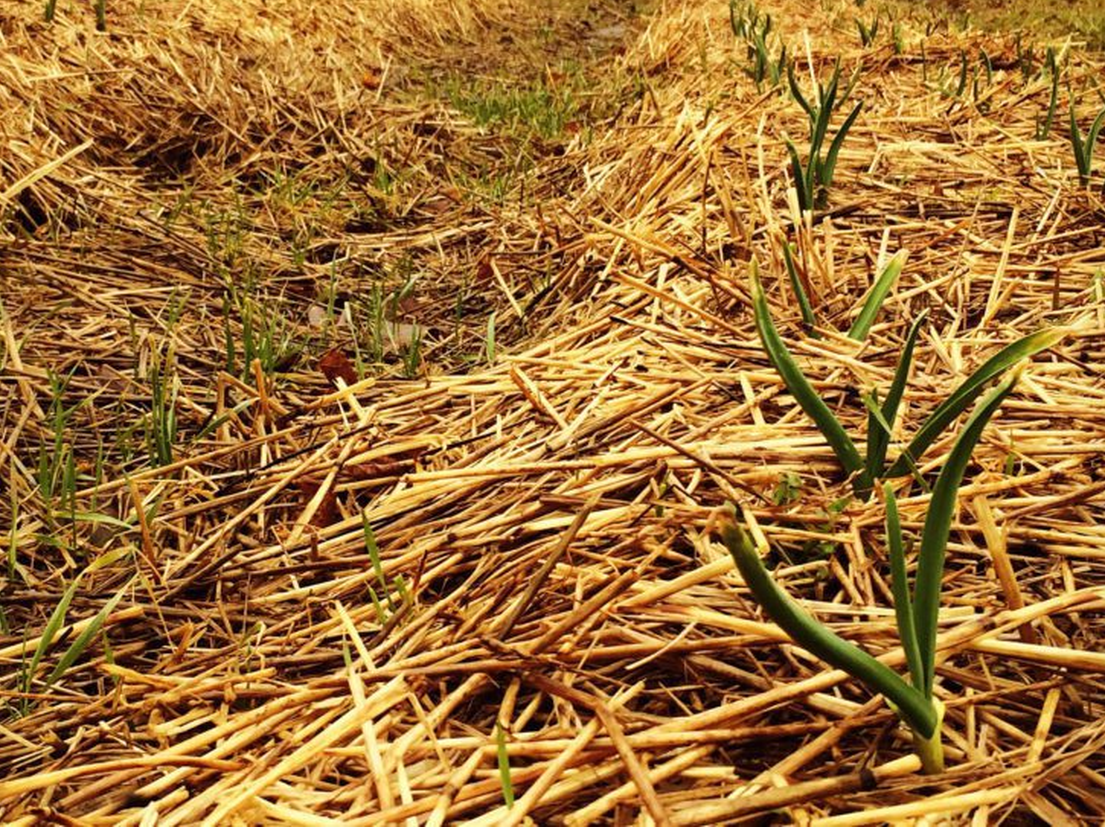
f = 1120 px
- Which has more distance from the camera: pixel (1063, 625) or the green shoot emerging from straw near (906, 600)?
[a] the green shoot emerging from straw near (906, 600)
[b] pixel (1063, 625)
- [b] pixel (1063, 625)
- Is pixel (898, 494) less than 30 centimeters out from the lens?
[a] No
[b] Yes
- [a] No
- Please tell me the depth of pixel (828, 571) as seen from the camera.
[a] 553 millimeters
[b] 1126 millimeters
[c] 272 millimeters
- [a] 553 millimeters
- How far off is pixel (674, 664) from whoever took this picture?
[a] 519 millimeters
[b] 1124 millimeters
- [a] 519 millimeters
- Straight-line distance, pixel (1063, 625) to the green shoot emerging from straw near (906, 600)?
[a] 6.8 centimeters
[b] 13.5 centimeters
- [b] 13.5 centimeters
